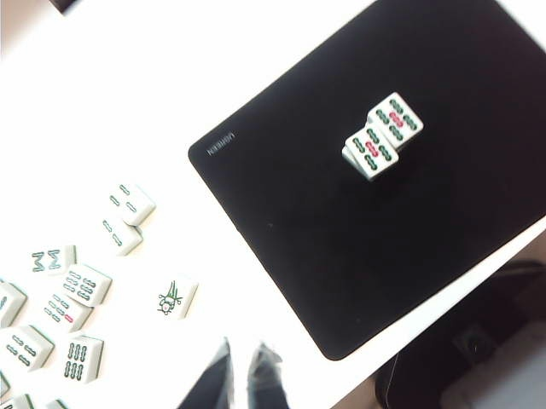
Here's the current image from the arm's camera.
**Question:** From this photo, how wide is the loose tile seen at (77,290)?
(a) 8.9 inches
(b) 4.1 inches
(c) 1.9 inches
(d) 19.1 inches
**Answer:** c

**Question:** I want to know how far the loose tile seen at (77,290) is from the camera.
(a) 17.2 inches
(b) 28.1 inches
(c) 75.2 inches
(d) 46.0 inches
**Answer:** a

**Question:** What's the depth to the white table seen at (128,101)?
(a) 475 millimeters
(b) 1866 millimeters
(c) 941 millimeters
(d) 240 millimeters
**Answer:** a

